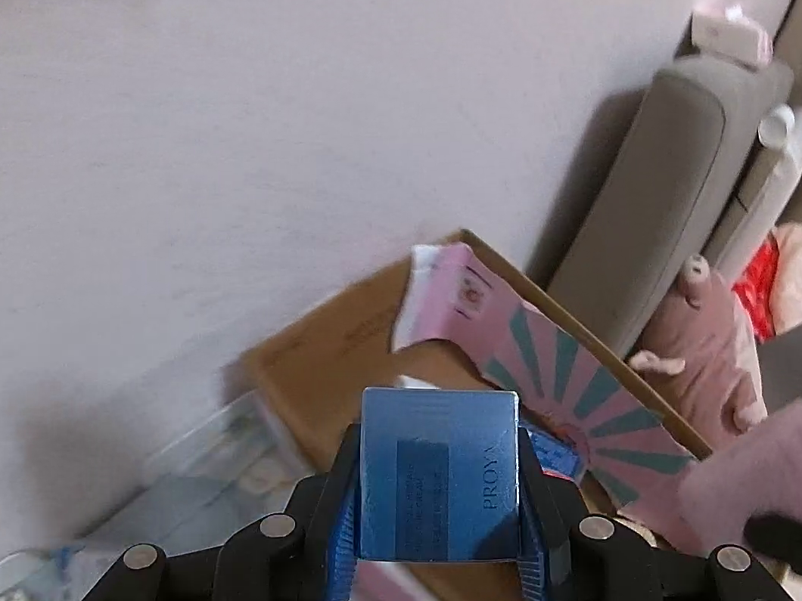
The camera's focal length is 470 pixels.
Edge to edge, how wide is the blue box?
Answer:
About 3.6cm
